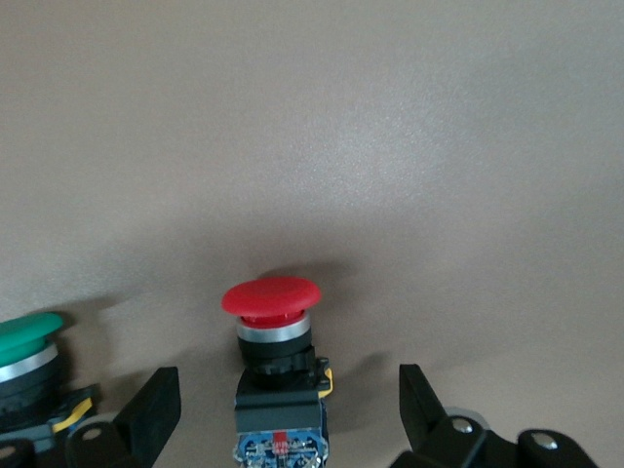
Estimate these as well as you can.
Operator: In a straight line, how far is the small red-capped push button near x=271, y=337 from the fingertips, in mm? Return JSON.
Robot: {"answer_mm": 24}
